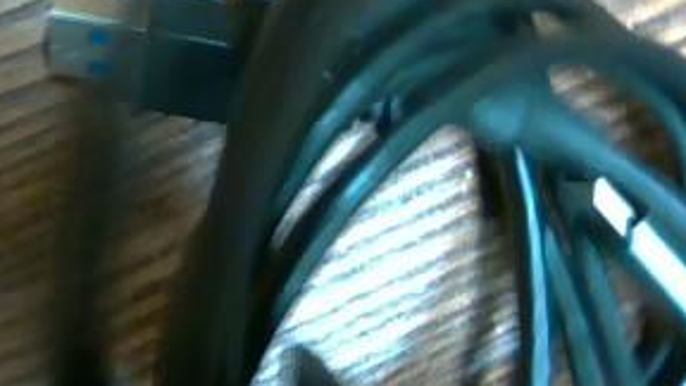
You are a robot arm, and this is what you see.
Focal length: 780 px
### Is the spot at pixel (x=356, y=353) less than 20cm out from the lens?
yep

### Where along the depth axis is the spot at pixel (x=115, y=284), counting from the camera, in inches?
~4.3in

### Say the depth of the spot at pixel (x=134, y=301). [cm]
~11.0cm

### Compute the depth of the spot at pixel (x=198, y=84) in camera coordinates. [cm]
~8.9cm

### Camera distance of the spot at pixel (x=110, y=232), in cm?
~10.7cm

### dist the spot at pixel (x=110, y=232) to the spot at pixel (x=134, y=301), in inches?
~0.4in

